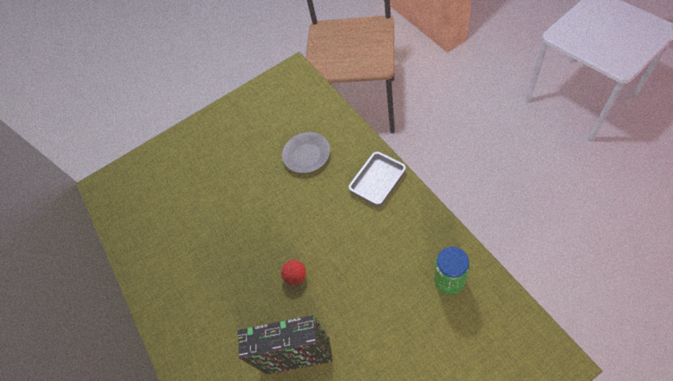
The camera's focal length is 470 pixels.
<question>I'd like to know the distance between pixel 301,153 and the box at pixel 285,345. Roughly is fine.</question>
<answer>2 ft.</answer>
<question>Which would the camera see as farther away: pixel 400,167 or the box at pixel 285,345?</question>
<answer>Pixel 400,167.</answer>
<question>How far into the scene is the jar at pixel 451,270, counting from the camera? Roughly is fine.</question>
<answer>4 ft.</answer>
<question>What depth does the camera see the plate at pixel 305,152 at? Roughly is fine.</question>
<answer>5 ft.</answer>
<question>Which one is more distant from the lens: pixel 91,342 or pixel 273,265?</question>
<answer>Pixel 273,265.</answer>
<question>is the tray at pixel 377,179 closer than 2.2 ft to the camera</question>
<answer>No.</answer>
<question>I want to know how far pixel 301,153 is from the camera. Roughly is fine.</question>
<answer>5 ft.</answer>
